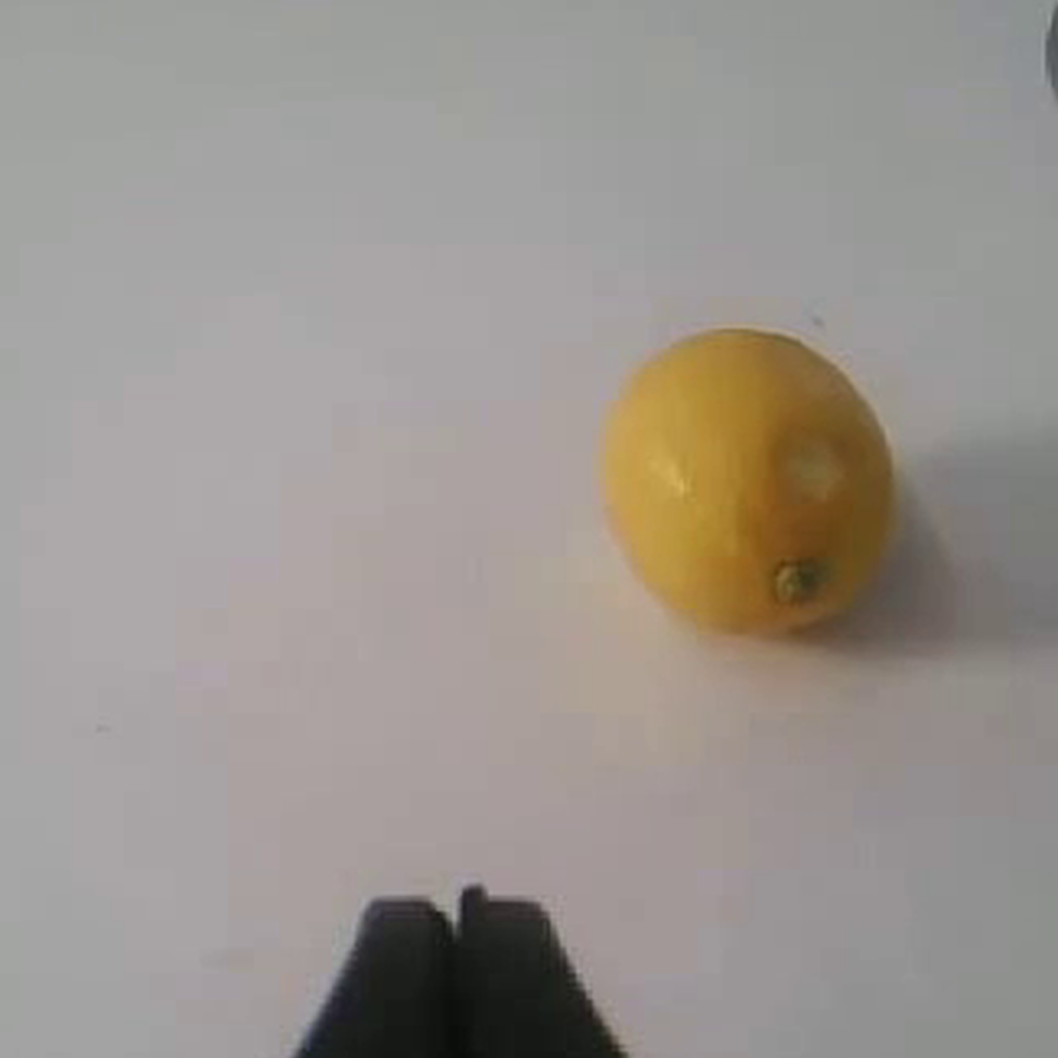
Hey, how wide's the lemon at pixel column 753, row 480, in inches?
2.1 inches.

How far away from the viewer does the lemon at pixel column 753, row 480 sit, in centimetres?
28.2 centimetres.

